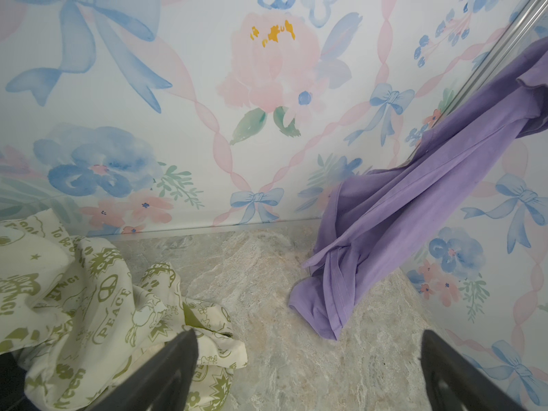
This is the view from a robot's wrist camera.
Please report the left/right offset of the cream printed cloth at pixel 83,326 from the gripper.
That's 25.6 centimetres left.
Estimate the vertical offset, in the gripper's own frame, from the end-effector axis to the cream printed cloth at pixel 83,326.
The gripper should go 14.1 centimetres down.
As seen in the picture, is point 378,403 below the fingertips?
Yep.
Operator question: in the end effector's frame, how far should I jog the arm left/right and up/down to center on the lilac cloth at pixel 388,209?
Move 12.9 centimetres right and 6.9 centimetres down.
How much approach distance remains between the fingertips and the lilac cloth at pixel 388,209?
Approx. 25.4 centimetres.
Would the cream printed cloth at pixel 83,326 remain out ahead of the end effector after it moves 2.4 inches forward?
Yep.
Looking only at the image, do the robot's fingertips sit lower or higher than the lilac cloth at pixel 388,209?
The robot's fingertips are lower in the image.
